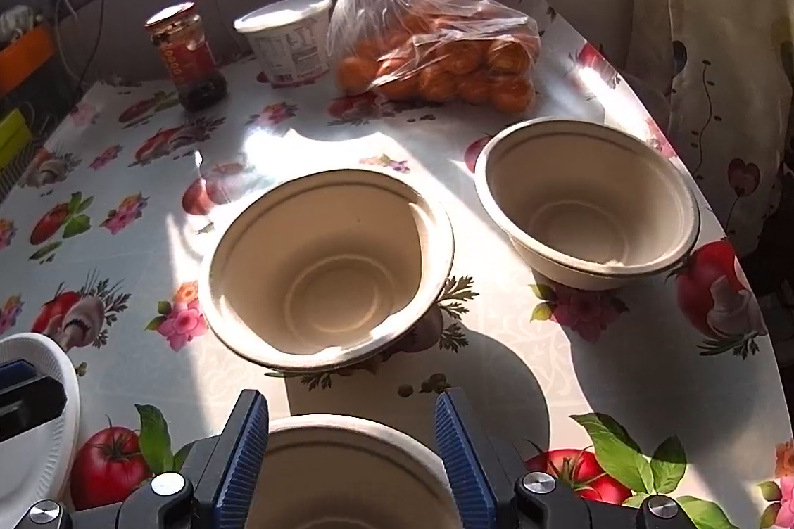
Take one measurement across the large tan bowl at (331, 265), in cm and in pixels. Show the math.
Physical size ~ 13.0 cm
Edges: (212, 330), (441, 206)
Size in pixels = sqrt((441 - 212)**2 + (330 - 206)**2) = 260 px
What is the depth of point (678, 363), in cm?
18.1
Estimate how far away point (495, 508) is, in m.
0.07
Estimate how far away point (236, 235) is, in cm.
24.6
